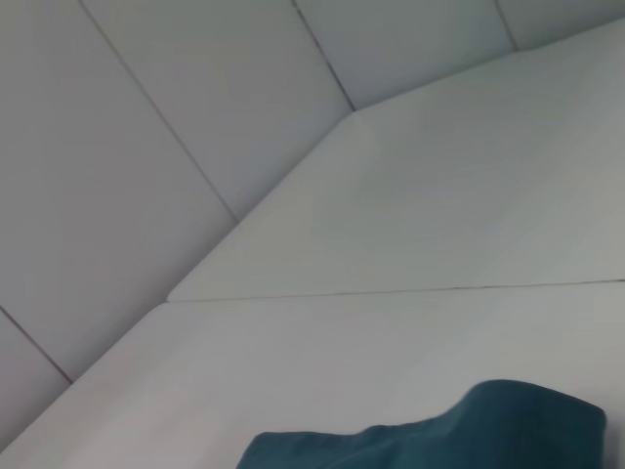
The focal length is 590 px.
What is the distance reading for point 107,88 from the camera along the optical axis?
3.133ft

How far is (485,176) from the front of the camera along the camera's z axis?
26.37 inches

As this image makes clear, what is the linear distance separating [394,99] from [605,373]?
893 millimetres

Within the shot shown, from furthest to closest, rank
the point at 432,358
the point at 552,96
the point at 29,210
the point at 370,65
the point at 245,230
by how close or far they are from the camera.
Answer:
the point at 370,65, the point at 245,230, the point at 29,210, the point at 552,96, the point at 432,358

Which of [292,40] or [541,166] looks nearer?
[541,166]

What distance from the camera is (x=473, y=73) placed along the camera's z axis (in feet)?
3.345

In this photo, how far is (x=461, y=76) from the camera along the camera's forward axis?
1040 millimetres

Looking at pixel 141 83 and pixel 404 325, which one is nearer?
pixel 404 325

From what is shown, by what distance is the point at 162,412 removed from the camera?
24.78 inches

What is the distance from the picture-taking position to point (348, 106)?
4.213ft

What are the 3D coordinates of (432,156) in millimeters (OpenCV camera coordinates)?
(155, -110, 808)

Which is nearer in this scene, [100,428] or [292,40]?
[100,428]

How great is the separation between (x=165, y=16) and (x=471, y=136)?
22.64 inches

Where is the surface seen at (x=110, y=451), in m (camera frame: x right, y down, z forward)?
(-0.216, 0.223, 0.622)

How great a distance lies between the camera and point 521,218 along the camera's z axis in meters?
0.555

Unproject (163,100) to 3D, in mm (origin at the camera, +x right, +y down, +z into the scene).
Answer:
(-264, -235, 1016)

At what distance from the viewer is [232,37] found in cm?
110.9

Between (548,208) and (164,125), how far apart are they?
0.688 m

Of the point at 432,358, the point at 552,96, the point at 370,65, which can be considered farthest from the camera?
the point at 370,65

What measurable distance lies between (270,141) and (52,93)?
40.5 cm

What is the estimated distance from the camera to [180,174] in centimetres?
103.0

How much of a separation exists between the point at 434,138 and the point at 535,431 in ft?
1.925

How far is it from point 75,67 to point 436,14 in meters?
0.597
